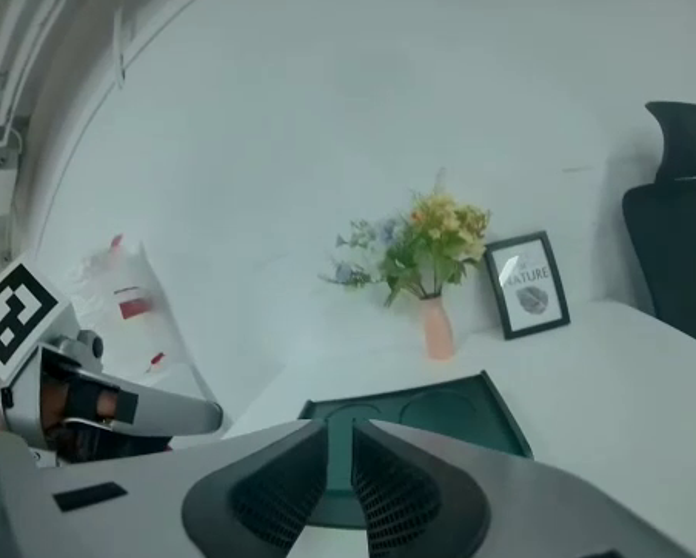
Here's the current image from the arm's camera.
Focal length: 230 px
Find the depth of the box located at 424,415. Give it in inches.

Roughly 8.8 inches.

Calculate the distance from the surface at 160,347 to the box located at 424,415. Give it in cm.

Roughly 90.2 centimeters.

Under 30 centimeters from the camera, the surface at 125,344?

Nope.

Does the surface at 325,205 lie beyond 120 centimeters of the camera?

Nope.

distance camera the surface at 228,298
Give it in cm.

Roughly 64.6 centimeters.

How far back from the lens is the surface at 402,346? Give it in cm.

Roughly 55.0 centimeters.

